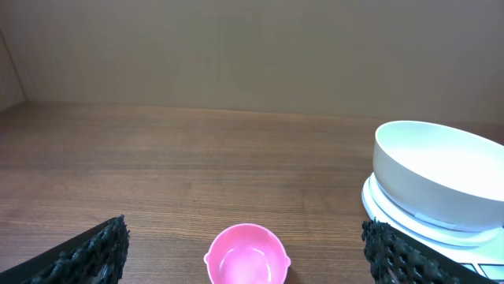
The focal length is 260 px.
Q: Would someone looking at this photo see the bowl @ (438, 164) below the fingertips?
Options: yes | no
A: no
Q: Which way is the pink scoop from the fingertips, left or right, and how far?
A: 0.2in left.
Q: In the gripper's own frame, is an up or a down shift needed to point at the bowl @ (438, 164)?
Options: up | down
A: down
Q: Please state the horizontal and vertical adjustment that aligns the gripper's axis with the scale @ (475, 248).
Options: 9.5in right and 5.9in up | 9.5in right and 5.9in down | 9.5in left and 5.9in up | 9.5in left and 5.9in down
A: 9.5in right and 5.9in down
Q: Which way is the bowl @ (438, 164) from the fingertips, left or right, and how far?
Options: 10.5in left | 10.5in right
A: 10.5in right
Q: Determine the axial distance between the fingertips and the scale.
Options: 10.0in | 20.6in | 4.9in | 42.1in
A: 4.9in
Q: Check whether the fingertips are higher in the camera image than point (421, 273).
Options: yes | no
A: yes
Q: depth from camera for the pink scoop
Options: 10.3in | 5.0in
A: 10.3in
